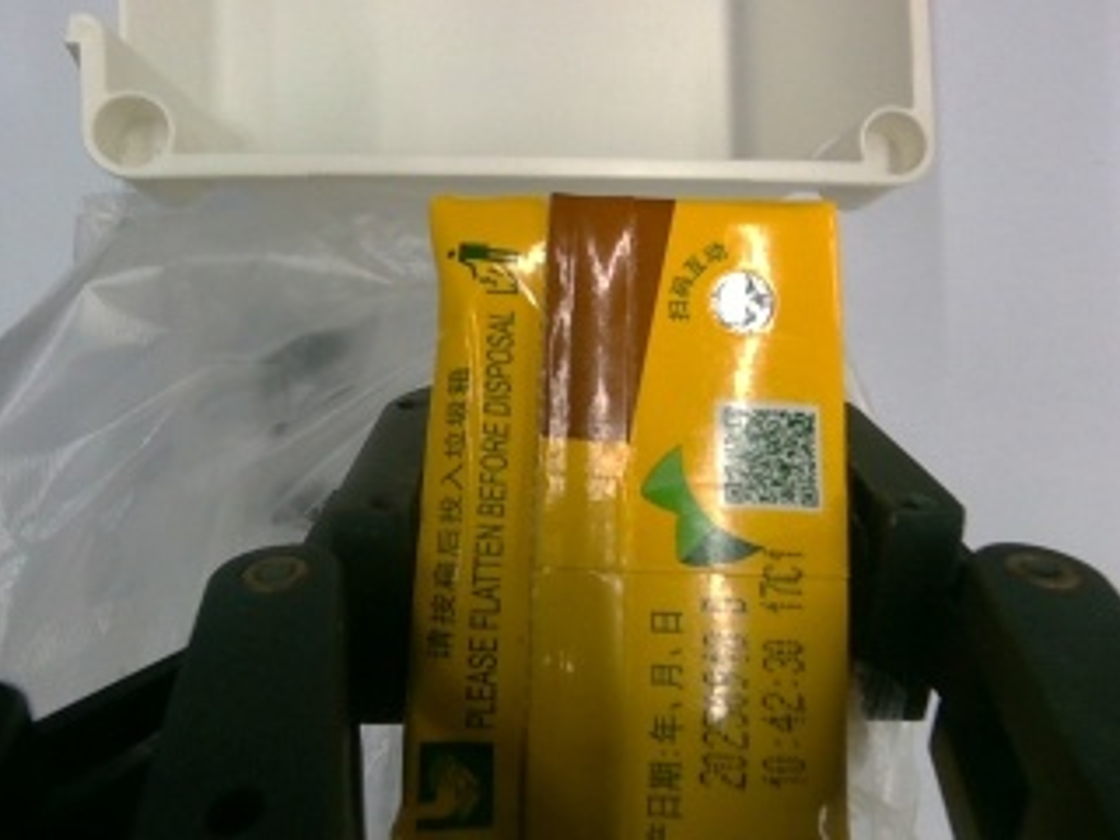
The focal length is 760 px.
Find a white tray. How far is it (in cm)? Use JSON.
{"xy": [677, 96], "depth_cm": 25.7}
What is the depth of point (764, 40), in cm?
25.2
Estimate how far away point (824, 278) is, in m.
0.08
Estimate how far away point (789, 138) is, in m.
0.24
